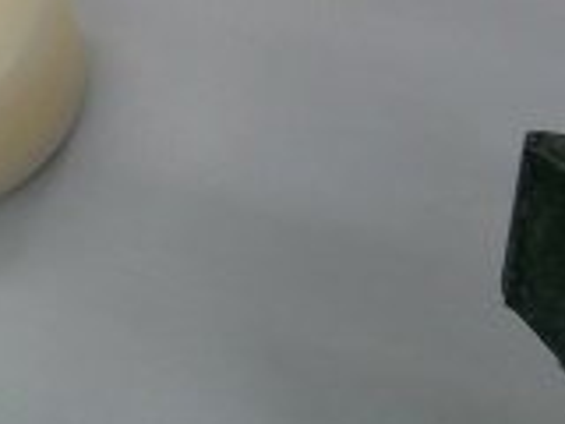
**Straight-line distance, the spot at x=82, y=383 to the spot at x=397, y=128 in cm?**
8.4 centimeters

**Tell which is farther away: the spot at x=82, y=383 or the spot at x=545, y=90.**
the spot at x=545, y=90

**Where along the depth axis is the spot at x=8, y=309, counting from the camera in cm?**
15.6 centimeters

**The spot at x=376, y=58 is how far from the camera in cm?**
17.7 centimeters

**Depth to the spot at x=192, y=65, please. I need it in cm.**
17.8 centimeters

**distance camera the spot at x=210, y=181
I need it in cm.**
16.6 centimeters

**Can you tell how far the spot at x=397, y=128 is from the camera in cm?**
17.0 centimeters

